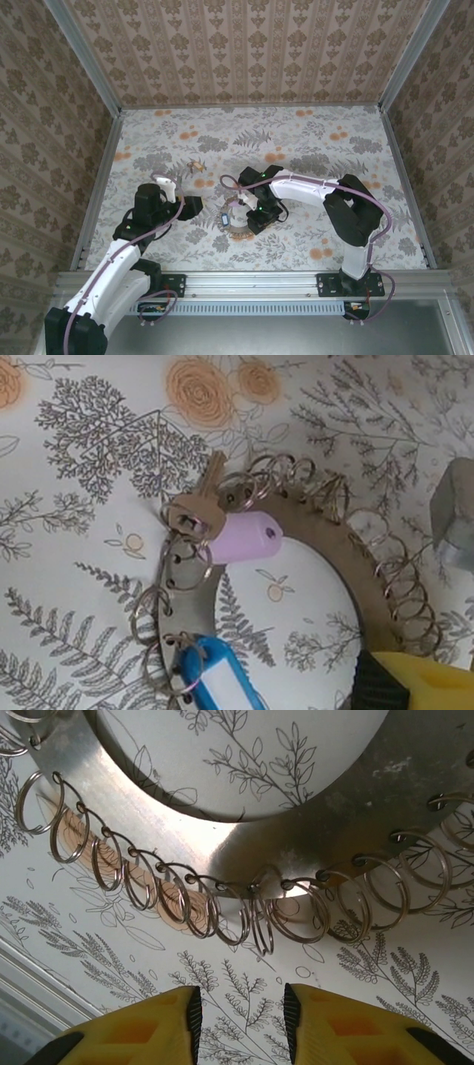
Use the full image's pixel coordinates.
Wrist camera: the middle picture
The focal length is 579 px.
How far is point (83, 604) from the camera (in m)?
0.221
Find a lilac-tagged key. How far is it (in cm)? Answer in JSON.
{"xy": [240, 539], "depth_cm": 26.2}
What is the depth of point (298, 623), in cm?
26.6
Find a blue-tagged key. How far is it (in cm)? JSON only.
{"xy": [225, 693], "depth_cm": 22.4}
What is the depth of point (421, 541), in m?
0.330
